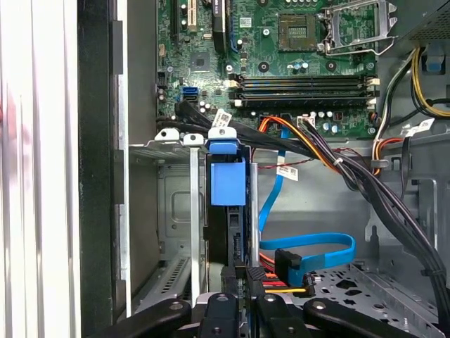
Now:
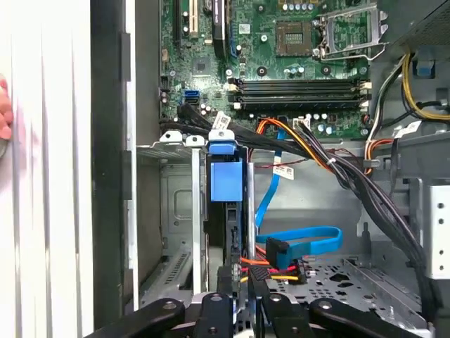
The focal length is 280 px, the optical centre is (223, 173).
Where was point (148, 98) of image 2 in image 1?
[143, 95]
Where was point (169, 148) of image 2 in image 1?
[165, 147]
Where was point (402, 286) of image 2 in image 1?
[414, 293]
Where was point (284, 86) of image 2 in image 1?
[287, 82]
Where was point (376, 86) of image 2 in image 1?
[384, 82]
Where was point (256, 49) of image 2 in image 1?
[257, 44]
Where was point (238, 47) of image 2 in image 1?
[239, 41]
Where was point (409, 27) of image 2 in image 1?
[421, 18]
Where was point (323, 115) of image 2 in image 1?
[329, 113]
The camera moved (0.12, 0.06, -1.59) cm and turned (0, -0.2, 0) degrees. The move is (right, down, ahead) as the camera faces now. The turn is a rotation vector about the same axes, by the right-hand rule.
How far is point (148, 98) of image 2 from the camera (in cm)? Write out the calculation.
Match in image 1: (143, 95)
Lens distortion: small
With the camera's turn undone = (143, 95) rotated by (0, 0.2, 0) degrees = (144, 95)
Parallax in x = 144 - 148 = -4 px, too small to triangulate
Depth ≈ 27.6 cm
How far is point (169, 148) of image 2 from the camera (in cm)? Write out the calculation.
Match in image 1: (165, 147)
Lens distortion: small
With the camera's turn undone = (165, 147) rotated by (0, 0.2, 0) degrees = (166, 147)
Parallax in x = 166 - 169 = -3 px, too small to triangulate
Depth ≈ 21.5 cm
